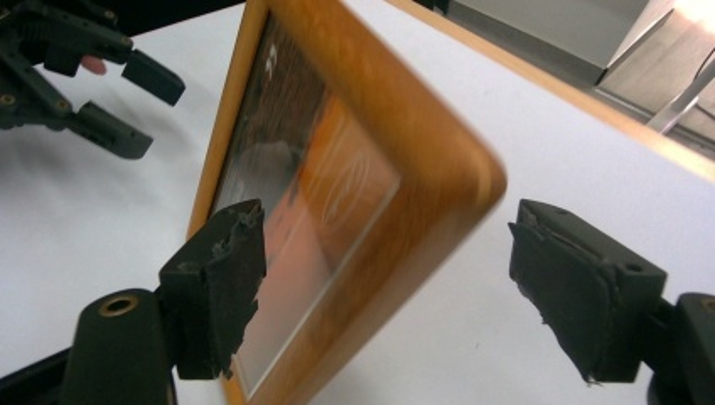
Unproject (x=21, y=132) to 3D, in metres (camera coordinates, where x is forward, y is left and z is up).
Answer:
(0.286, 0.264, 0.055)

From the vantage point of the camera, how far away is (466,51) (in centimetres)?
39.0

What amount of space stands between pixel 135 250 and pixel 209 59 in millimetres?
211

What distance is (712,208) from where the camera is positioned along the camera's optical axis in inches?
10.98

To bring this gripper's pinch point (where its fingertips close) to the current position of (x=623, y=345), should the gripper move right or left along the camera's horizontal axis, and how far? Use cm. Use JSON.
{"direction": "right", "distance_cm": 4.1}

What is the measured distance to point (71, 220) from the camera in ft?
0.80

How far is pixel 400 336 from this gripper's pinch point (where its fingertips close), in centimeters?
12.0

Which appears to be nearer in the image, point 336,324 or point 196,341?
point 196,341

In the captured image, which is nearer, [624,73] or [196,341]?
[196,341]

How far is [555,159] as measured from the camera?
0.986 feet

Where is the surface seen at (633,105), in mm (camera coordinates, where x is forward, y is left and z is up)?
(1367, -1039, 363)

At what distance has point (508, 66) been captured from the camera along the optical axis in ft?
1.29

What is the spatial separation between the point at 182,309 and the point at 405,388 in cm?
15.9

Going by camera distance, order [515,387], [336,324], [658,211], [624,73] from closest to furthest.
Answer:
[336,324] → [515,387] → [658,211] → [624,73]

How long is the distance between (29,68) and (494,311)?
294mm

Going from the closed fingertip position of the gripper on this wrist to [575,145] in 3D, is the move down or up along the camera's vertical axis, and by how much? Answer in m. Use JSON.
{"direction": "up", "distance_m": 0.054}

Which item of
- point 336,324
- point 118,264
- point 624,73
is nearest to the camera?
point 336,324

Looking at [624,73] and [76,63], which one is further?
[624,73]

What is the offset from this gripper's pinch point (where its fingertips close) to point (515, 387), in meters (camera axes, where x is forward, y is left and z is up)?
(0.083, -0.076, -0.093)

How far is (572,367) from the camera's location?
20.3 cm

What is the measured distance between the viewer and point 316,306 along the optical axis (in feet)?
0.45

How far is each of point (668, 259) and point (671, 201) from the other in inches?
2.28

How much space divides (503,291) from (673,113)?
5.035 feet

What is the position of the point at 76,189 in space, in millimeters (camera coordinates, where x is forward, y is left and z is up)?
(258, 199, 9)

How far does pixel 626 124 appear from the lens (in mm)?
345

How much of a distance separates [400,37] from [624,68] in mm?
1587

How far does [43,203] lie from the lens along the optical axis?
25.0 cm
